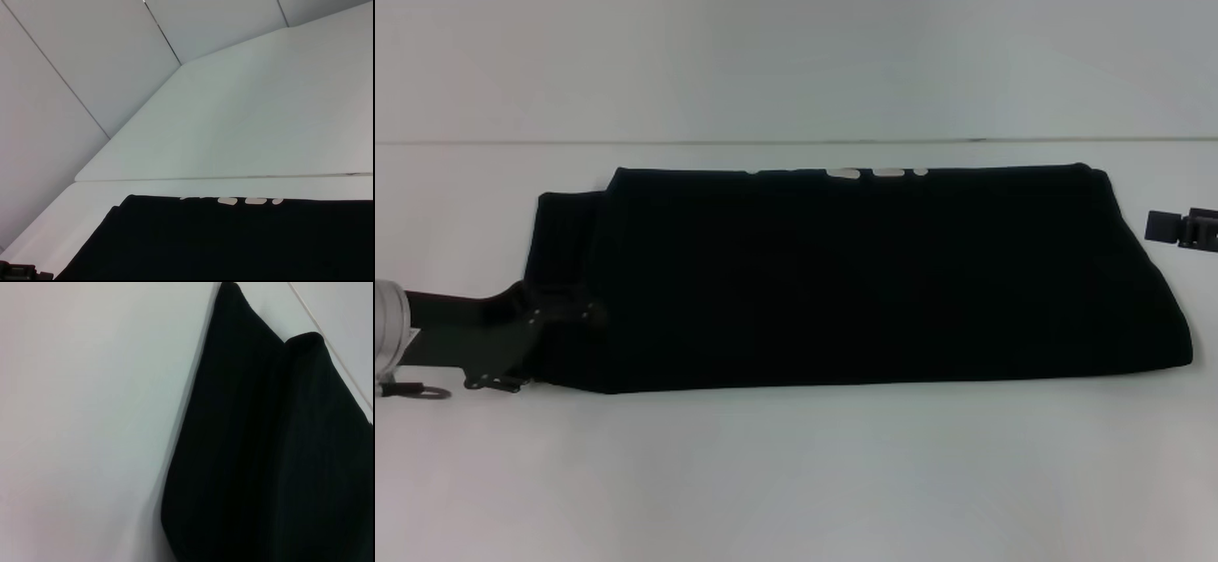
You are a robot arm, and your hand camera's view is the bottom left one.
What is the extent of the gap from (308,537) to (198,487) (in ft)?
0.363

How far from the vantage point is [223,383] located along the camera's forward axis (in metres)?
0.228

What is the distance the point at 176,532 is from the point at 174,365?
0.094 metres

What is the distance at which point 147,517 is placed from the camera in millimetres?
182

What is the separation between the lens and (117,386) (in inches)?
7.08

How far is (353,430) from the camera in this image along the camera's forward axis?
30.9 cm

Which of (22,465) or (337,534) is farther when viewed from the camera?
(337,534)

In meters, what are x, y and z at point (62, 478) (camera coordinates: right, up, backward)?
(-0.052, -0.023, -0.154)

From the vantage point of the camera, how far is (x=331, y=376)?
0.281 meters

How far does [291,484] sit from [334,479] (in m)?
0.053

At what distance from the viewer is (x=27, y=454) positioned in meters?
0.145

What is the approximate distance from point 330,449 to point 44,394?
22.5cm

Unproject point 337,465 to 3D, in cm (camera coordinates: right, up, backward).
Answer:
(12.5, -3.4, -29.0)

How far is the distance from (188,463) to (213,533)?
1.63 inches

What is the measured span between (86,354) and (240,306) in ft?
0.408

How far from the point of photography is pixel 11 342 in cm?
14.7

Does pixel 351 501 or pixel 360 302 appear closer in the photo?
pixel 351 501

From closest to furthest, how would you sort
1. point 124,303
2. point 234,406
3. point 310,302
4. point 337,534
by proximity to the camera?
point 124,303
point 234,406
point 337,534
point 310,302

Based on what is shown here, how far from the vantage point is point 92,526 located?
160mm

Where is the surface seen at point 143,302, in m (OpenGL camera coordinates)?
(-0.022, 0.068, -0.199)

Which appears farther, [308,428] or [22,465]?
[308,428]

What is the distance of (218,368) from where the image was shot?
0.227 meters

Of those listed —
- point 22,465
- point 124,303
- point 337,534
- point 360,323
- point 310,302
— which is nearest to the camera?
point 22,465
